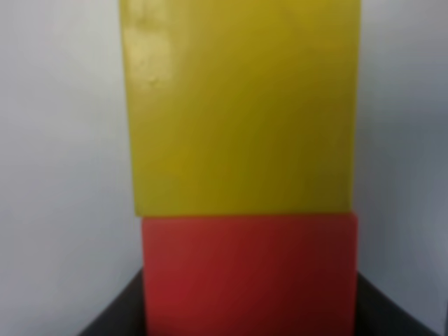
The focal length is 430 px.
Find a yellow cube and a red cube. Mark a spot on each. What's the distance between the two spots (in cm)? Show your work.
Yellow cube: at (241, 106), depth ≈ 8.1 cm
Red cube: at (248, 273), depth ≈ 8.7 cm
Difference in the image plane ≈ 3.3 cm
Depth difference = 8.7 - 8.1 = 0.6 cm
Distance = √(difference in the image plane² + depth difference²) = √(3.3² + 0.6²) = 3.4 cm
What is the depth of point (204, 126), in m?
0.082
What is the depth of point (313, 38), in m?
0.078
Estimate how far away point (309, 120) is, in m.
0.081
